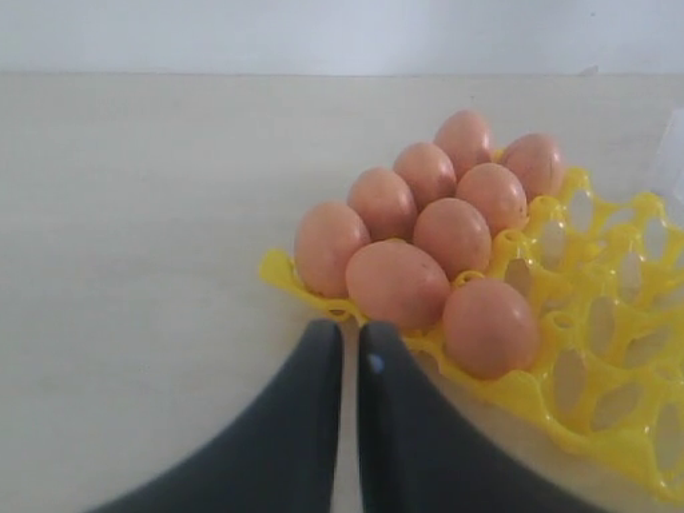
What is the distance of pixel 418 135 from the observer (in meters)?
0.576

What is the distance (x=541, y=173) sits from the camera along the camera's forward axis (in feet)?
1.283

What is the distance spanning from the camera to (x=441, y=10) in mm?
636

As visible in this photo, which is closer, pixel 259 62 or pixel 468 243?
pixel 468 243

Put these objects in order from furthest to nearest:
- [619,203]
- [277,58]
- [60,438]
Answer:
[277,58] → [619,203] → [60,438]

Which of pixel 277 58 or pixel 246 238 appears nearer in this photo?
pixel 246 238

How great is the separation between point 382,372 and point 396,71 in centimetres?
62.1

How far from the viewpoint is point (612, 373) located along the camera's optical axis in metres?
0.303

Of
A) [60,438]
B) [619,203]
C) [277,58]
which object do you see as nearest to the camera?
[60,438]

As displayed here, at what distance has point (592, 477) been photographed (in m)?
0.294

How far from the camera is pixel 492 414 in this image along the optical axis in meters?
0.317

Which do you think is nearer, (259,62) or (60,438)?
(60,438)

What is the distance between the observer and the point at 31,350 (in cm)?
35.7

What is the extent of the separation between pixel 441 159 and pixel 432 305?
0.109 m

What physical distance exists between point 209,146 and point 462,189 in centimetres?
24.1

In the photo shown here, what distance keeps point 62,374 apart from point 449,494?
32.2 centimetres

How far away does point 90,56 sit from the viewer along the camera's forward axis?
0.626 metres

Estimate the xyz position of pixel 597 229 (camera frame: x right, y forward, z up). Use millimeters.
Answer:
(150, 383, 16)

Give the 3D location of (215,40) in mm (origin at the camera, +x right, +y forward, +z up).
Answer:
(-122, 628, 208)

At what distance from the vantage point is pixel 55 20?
598 mm

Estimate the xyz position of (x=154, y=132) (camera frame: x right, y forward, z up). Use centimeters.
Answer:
(-15.5, 54.3, 10.2)

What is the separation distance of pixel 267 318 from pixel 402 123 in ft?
0.938

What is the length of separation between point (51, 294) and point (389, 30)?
0.414m
